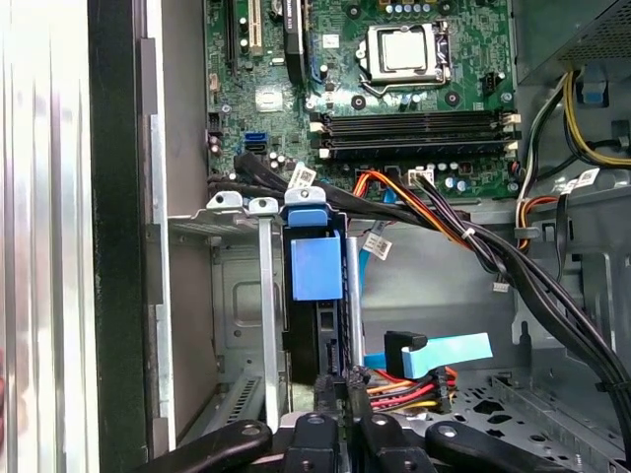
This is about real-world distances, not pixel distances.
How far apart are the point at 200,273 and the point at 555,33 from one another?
30.2cm

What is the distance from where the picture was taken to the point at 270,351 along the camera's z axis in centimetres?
16.7

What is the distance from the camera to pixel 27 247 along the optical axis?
1.061ft

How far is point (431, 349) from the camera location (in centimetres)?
11.6

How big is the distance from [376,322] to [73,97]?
0.319 meters

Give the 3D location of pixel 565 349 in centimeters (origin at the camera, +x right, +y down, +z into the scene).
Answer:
(17.3, 7.5, 26.7)

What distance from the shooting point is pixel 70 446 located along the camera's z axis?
1.050ft

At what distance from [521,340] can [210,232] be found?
8.85 inches

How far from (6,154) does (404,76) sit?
0.337 metres

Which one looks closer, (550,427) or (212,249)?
(550,427)

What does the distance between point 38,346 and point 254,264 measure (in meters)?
0.194

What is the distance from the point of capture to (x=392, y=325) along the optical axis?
12.63 inches

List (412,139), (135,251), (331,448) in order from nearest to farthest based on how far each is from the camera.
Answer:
(331,448) → (135,251) → (412,139)

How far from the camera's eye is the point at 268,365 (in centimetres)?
16.7

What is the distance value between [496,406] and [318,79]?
0.272 metres

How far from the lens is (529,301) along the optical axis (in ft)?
0.686

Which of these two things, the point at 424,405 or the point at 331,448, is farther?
the point at 424,405

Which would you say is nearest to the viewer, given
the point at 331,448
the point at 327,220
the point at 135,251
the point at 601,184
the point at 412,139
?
the point at 331,448

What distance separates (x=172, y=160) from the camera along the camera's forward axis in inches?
8.59

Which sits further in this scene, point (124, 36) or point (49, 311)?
point (49, 311)

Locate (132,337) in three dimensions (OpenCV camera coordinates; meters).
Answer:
(-0.069, 0.037, 0.146)

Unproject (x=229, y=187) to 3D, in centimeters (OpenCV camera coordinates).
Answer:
(-5.7, -3.5, 25.7)

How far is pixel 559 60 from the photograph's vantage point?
0.919 feet
